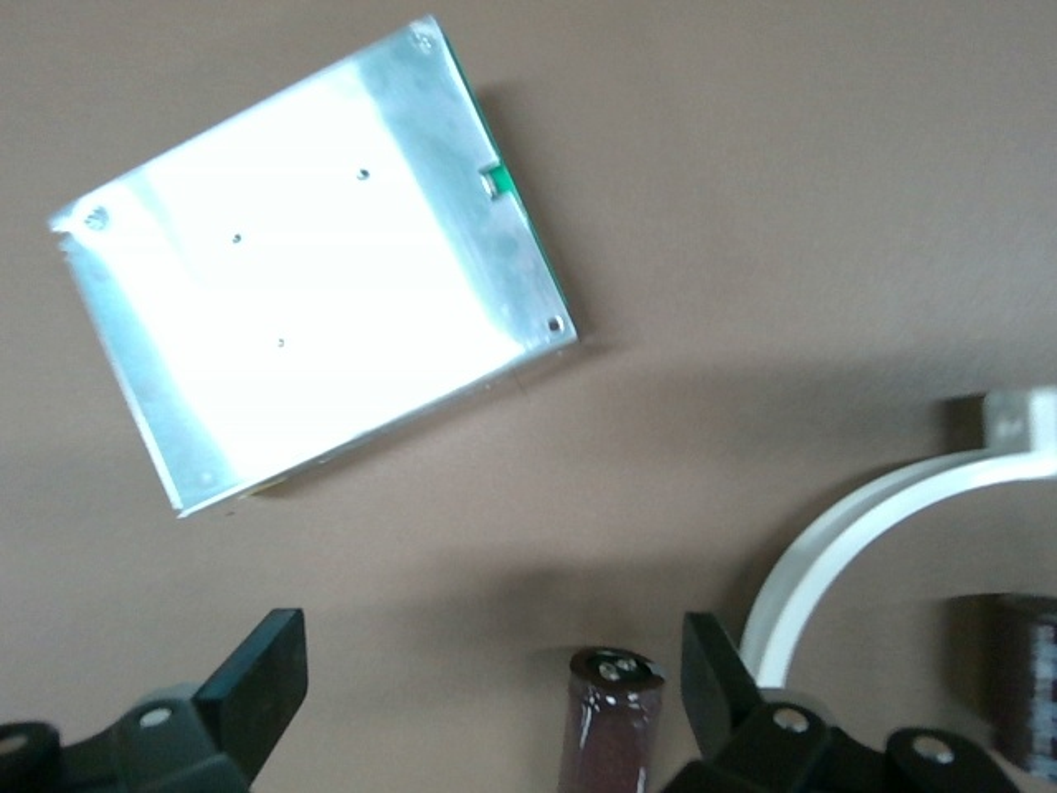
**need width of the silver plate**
5.1 inches

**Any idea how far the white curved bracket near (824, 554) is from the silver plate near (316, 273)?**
6.6 inches

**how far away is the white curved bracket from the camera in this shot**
7.3 inches

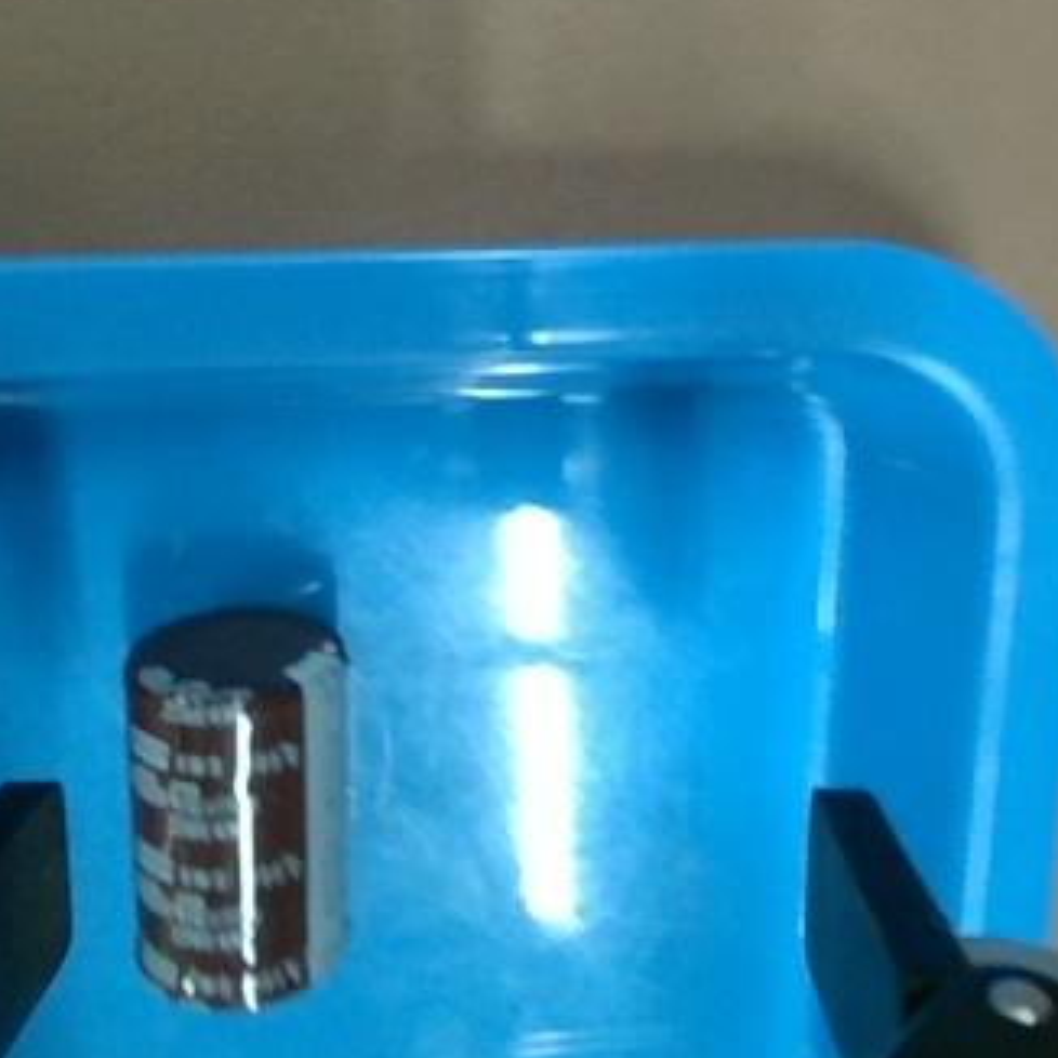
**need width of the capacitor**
1.1 inches

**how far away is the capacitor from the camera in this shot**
6.4 inches

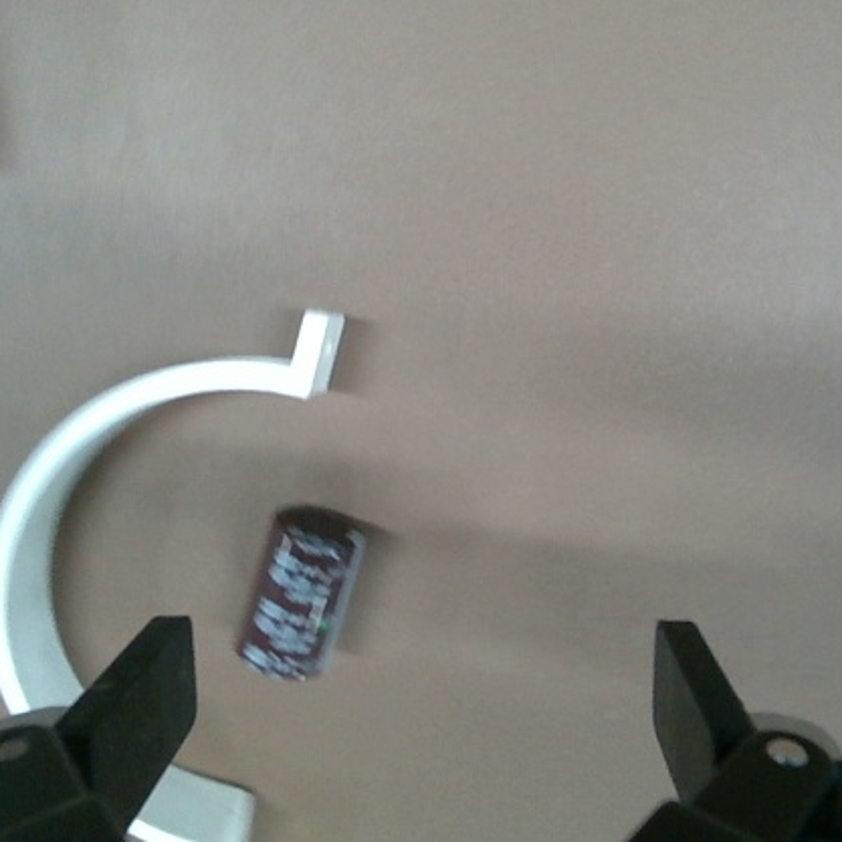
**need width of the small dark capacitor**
1.2 inches

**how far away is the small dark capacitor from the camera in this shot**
9.5 inches

